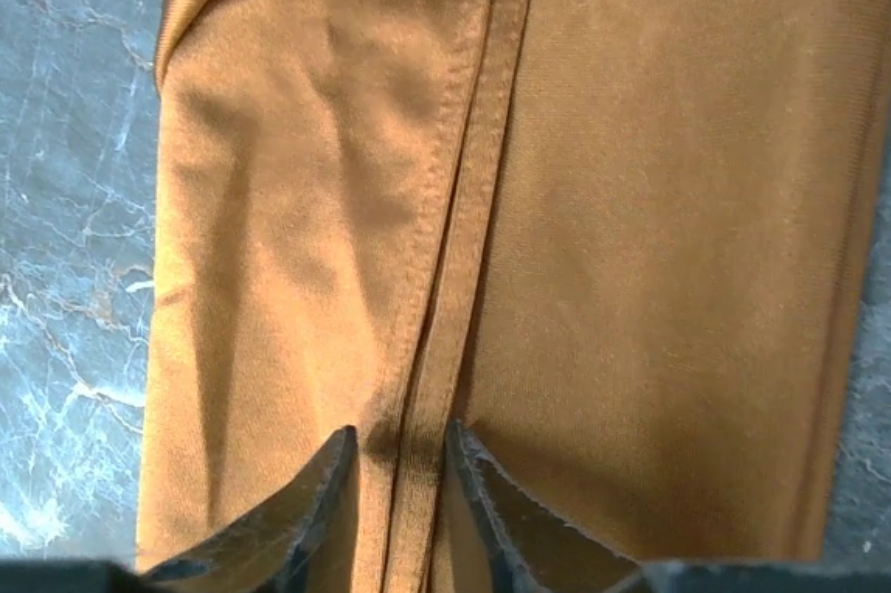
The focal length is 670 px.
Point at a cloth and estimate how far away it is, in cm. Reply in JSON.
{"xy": [516, 194], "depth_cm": 14.1}
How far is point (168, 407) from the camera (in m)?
0.173
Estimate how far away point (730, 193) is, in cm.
12.4
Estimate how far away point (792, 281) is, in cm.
12.0
